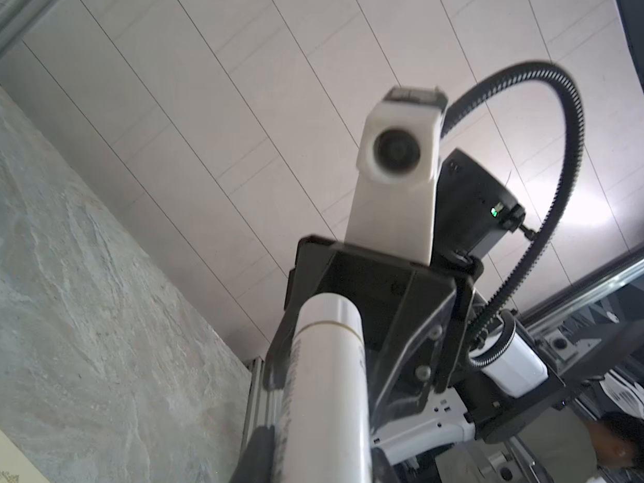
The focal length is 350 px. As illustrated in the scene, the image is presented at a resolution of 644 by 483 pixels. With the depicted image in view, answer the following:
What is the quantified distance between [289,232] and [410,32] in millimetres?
410

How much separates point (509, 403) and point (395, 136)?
0.407 metres

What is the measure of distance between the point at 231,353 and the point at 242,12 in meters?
0.599

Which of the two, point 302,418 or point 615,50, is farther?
point 615,50

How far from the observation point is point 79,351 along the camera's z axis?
0.407m

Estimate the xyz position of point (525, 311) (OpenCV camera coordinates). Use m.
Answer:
(0.470, 0.154, 0.828)

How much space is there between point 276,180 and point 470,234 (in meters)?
0.502

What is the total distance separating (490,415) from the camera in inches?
17.71

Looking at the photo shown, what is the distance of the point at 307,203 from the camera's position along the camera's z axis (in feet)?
2.339

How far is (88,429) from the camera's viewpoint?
14.39 inches

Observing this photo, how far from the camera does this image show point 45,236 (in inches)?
17.91

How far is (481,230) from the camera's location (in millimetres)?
241

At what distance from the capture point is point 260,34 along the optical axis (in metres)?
0.615

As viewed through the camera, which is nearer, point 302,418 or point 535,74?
point 302,418

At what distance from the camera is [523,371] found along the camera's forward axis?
1.337 ft

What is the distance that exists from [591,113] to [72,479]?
3.131ft

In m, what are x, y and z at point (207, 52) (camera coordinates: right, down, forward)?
(-0.206, -0.313, 0.615)

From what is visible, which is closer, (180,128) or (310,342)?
(310,342)

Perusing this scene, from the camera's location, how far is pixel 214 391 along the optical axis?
23.35 inches

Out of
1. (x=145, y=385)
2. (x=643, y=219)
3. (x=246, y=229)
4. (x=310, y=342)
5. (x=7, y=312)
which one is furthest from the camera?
(x=643, y=219)

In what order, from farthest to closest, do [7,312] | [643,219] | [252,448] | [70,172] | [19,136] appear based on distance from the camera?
1. [643,219]
2. [70,172]
3. [19,136]
4. [7,312]
5. [252,448]

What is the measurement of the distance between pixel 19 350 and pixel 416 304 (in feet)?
1.345

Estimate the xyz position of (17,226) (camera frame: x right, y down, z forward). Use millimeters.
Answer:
(-386, -18, 424)
